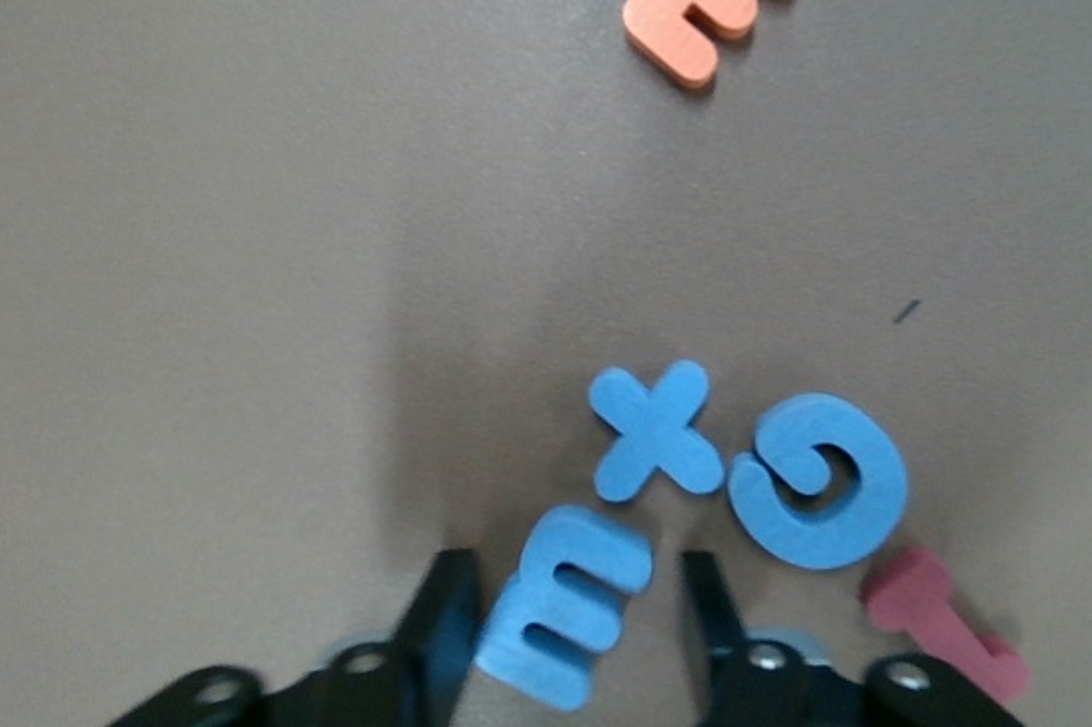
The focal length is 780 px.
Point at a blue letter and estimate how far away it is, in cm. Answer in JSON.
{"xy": [836, 535], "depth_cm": 14.3}
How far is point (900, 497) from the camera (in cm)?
14.2
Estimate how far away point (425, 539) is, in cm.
15.6
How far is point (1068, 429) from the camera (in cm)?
14.8
